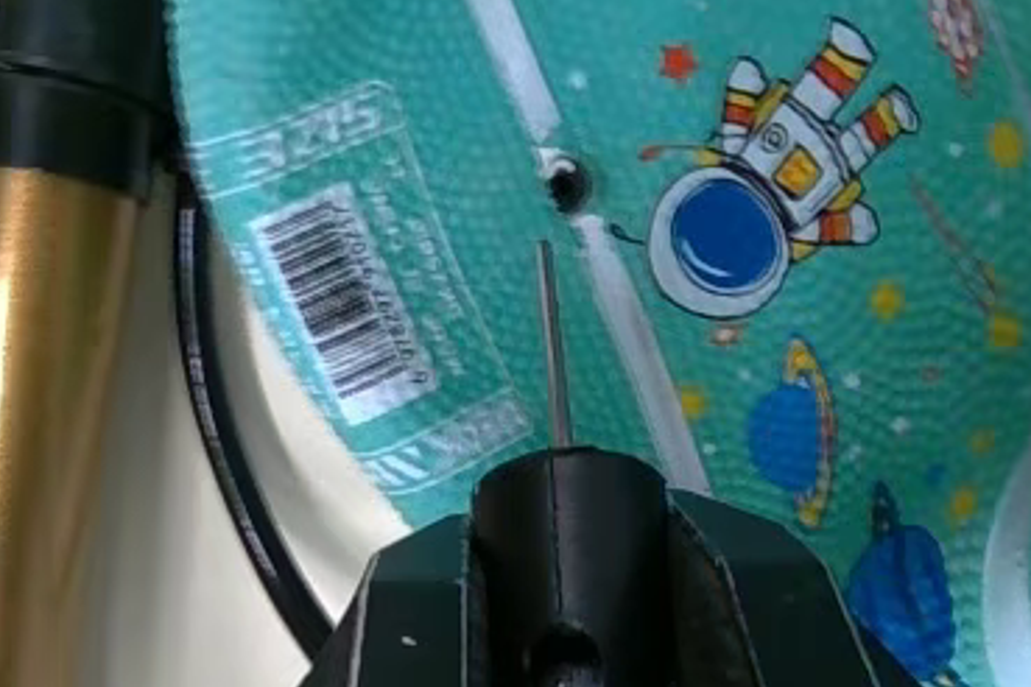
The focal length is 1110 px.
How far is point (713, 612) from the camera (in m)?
0.079
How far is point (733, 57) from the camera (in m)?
0.127
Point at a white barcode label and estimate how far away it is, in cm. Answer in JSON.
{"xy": [319, 244], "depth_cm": 13.5}
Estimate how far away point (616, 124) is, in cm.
13.4
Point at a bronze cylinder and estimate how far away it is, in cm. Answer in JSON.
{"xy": [40, 241], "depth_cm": 16.5}
